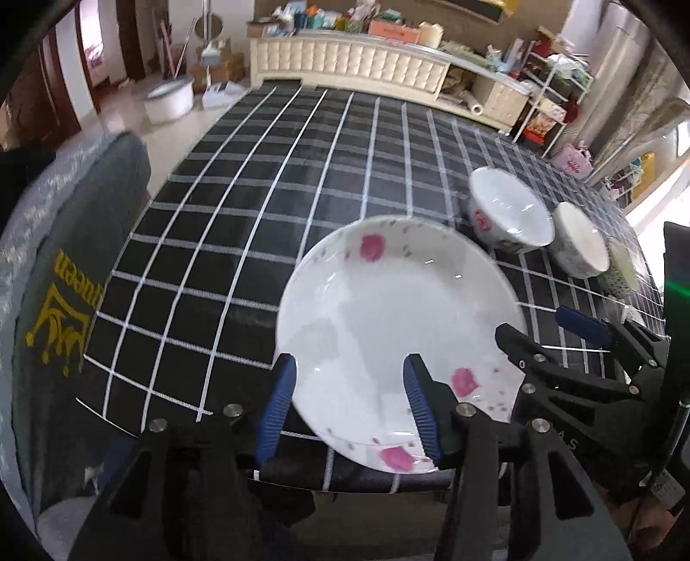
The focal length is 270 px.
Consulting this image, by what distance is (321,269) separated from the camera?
183mm

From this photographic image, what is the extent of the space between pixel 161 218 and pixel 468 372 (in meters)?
0.33

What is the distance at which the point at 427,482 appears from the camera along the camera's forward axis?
15.4 centimetres

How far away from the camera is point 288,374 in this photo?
0.326 ft

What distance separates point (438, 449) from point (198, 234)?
0.26 meters

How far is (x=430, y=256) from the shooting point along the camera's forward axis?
20.6cm

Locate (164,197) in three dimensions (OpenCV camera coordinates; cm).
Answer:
(-21.4, -10.6, 23.9)

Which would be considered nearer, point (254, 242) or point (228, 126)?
point (254, 242)

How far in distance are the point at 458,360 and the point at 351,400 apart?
0.09 m

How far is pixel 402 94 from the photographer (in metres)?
1.23

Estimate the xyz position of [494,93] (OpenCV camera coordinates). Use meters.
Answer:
(0.891, -1.193, 1.096)

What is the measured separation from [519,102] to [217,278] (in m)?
1.90

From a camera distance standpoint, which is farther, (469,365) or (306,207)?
(306,207)

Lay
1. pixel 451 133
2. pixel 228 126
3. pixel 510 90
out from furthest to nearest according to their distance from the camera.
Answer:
pixel 510 90
pixel 451 133
pixel 228 126

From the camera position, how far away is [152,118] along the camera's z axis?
0.93 metres

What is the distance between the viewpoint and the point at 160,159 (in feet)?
2.83

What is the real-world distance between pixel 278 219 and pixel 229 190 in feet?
0.25

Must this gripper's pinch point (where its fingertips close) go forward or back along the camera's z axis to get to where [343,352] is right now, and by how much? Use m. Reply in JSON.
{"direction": "forward", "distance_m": 0.050}

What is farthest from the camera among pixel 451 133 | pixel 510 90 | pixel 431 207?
pixel 510 90

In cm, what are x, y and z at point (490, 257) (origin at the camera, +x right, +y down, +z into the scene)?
(15.5, -3.4, 26.0)

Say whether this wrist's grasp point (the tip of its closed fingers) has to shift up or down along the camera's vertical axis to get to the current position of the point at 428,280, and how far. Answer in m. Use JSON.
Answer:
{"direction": "up", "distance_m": 0.041}

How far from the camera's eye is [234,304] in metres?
0.20

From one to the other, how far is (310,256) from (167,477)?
0.15 metres

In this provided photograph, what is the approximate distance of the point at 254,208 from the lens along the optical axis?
0.24m

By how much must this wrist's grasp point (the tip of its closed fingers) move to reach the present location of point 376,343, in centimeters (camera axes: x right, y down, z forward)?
(2.1, 0.5, 5.8)

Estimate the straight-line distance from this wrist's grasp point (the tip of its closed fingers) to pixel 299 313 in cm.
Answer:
5.2
